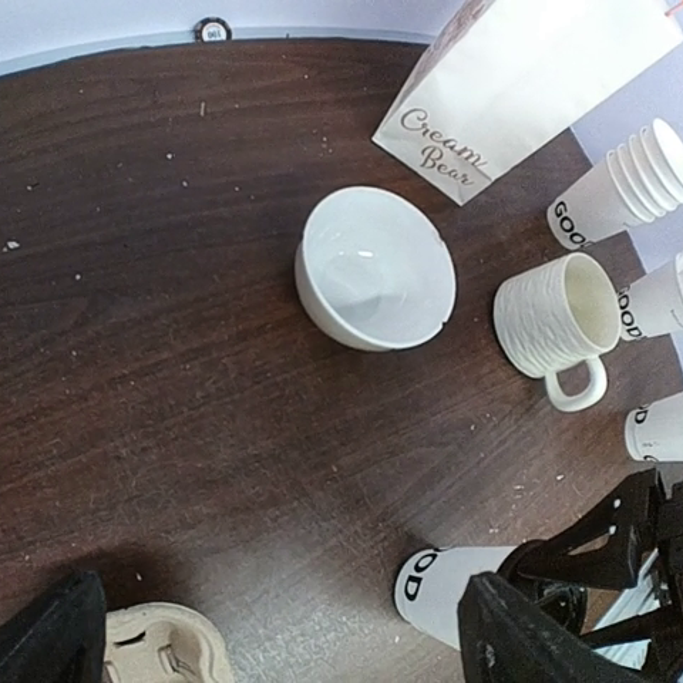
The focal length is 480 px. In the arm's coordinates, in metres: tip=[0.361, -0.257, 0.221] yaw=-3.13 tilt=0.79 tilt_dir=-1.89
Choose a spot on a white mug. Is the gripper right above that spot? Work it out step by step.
White mug: at (555, 312)
Where the gripper would land: (178, 534)
Gap right in the image ≈ 0.276 m
Gap up in the image ≈ 0.161 m
Image right, in the arm's axes = (cos(yaw), sin(yaw)) = (cos(-3.13), sin(-3.13)) = (-1.000, -0.012)
Image up, in the arm's axes = (-sin(yaw), cos(yaw)) = (0.012, -1.000)
Move = gap right × image right + gap up × image up = 0.276 × (-1.000, -0.012) + 0.161 × (0.012, -1.000) = (-0.274, -0.164) m
New position = tip + move = (0.361, -0.257) + (-0.274, -0.164) = (0.087, -0.421) m
Length of the move = √((-0.274)² + (-0.164)²) = 0.319 m
Lined up (within 0.02 m)? 0.319 ≥ 0.02, so no
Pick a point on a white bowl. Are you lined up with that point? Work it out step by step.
White bowl: at (374, 273)
Where the gripper would land: (178, 534)
Gap right in the image ≈ 0.135 m
Gap up in the image ≈ 0.191 m
Image right, in the arm's axes = (cos(yaw), sin(yaw)) = (cos(-3.13), sin(-3.13)) = (-1.000, -0.012)
Image up, in the arm's axes = (-sin(yaw), cos(yaw)) = (0.012, -1.000)
Move = gap right × image right + gap up × image up = 0.135 × (-1.000, -0.012) + 0.191 × (0.012, -1.000) = (-0.133, -0.193) m
New position = tip + move = (0.361, -0.257) + (-0.133, -0.193) = (0.228, -0.450) m
Length of the move = √((-0.133)² + (-0.193)²) = 0.234 m
Lined up (within 0.02 m)? 0.234 ≥ 0.02, so no
